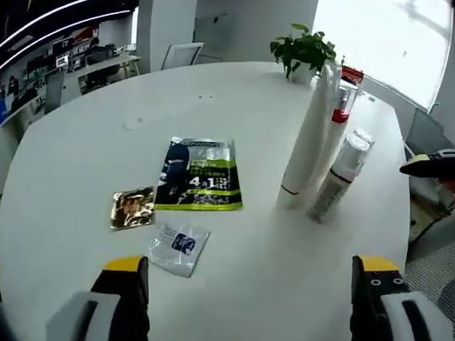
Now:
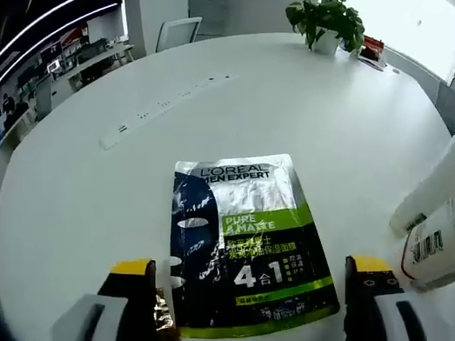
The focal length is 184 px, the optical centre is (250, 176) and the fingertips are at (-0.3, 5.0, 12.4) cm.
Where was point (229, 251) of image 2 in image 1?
[190, 171]
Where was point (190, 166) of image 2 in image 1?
[178, 140]
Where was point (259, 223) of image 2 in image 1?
[208, 163]
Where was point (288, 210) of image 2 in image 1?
[224, 160]
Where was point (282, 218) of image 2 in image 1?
[220, 163]
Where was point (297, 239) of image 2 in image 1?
[225, 172]
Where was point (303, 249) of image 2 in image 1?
[227, 176]
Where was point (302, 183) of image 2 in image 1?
[236, 151]
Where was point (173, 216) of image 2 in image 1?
[166, 157]
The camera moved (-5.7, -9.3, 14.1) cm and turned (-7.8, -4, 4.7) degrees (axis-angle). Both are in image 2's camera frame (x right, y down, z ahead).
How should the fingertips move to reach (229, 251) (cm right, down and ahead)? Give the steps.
Match in image 1: (190, 171)
Lens distortion: small
Corrected for the turn = (190, 171) rotated by (7.8, 4, -4.7) degrees = (202, 150)
Shift in y = 150 - 251 = -101 px
Pixels from centre = 150 - 176 = -26 px
Depth = (focal length * move down - pixels from centre * move ahead) / shift = (184 * (-9.3) - (-26) * 14.1) / (-101) = (-1711.2 - (-366.6)) / (-101) = -1344.6 / (-101) = 13.3 cm
Right of the camera: about -1.6 cm
Down from the camera: about 5.8 cm
From the fingertips = (right, down, depth) - fingertips = (-1.6, 5.8, 13.3) - (-0.3, 5.0, 12.4) = (-1.3, 0.8, 0.9) cm
If I closed now, would that point be between the fingertips? maybe
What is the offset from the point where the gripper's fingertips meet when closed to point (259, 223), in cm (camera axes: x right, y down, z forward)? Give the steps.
Match in image 1: (208, 163)
Lens distortion: small
Corrected for the turn = (208, 163) rotated by (7.8, 4, -4.7) degrees = (219, 141)
Shift in y = 141 - 223 = -82 px
Pixels from centre = 141 - 176 = -35 px
Depth = (focal length * move down - pixels from centre * move ahead) / shift = (184 * (-9.3) - (-35) * 14.1) / (-82) = (-1711.2 - (-493.5)) / (-82) = -1217.7 / (-82) = 14.9 cm
Right of the camera: about 0.8 cm
Down from the camera: about 4.0 cm
From the fingertips = (right, down, depth) - fingertips = (0.8, 4.0, 14.9) - (-0.3, 5.0, 12.4) = (1.1, -1.0, 2.5) cm
If I closed now, would that point be between the fingertips? no
